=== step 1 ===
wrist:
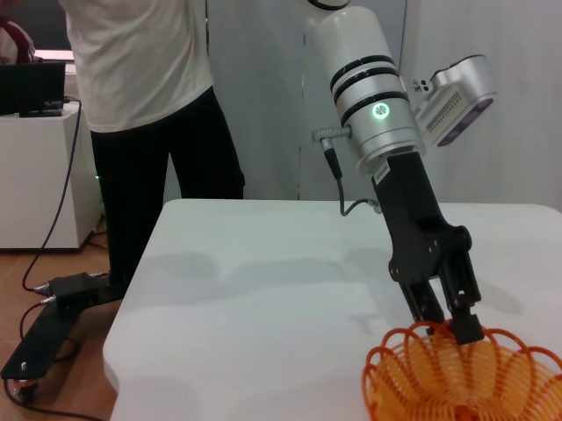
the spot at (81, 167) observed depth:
216.6 cm
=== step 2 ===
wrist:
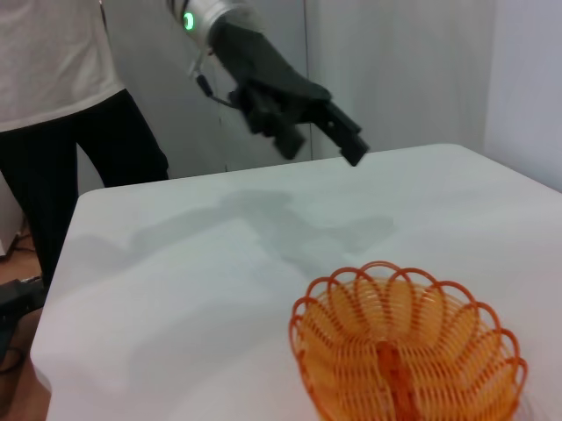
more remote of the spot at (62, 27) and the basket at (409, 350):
the spot at (62, 27)
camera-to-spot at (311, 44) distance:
185.2 cm
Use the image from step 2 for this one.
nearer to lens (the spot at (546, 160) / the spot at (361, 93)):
the spot at (546, 160)
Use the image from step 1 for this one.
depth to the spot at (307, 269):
58.9 cm
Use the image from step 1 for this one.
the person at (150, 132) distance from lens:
123.5 cm
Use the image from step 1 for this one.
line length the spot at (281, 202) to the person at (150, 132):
56.7 cm
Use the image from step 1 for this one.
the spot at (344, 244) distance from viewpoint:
66.2 cm
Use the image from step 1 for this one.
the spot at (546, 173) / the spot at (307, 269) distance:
70.8 cm
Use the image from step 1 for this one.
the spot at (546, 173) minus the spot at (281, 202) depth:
28.4 cm
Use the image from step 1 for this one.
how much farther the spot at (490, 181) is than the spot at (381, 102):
84.7 cm
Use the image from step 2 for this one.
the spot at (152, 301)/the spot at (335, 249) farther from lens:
the spot at (335, 249)
